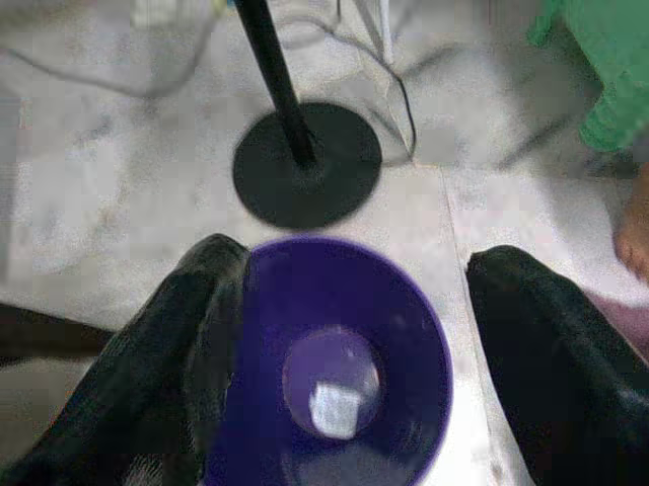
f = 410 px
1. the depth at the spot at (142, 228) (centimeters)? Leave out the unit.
81
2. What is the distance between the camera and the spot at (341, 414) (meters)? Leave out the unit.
0.63
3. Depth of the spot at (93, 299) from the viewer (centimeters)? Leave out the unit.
76
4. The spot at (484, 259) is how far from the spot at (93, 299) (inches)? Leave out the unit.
32
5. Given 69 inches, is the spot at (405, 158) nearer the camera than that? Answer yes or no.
yes
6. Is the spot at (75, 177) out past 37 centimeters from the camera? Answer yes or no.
yes
